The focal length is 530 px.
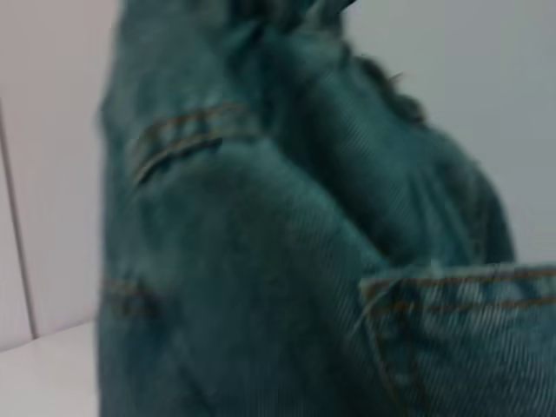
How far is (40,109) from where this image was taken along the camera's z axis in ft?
3.143

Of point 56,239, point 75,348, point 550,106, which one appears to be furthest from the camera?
point 56,239

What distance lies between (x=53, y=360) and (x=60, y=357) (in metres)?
0.015

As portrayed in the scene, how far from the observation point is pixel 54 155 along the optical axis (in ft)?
3.182

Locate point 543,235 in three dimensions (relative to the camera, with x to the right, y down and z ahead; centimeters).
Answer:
(35.8, 3.2, 70.7)

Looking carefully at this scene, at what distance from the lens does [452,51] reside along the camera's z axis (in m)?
0.762

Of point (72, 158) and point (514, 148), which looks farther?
point (72, 158)

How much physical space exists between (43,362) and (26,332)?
0.155 metres

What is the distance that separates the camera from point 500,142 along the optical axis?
0.730 meters

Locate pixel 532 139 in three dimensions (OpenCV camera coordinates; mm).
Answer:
(342, -95, 703)

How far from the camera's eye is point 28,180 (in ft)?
3.049

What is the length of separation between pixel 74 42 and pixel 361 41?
545 millimetres

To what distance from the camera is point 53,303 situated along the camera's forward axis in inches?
36.85

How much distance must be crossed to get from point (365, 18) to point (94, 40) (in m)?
0.534

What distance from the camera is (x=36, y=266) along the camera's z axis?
923 mm

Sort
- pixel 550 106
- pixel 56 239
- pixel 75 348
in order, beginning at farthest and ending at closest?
pixel 56 239 > pixel 75 348 > pixel 550 106

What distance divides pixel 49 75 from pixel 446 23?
2.264 feet

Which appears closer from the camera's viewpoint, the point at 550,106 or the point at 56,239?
the point at 550,106

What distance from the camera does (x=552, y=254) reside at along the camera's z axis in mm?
701

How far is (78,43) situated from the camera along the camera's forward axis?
3.351 feet

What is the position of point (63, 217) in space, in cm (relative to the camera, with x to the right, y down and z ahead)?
(-37.9, 1.1, 96.9)

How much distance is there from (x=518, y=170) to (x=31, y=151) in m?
0.787

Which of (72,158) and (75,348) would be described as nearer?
(75,348)
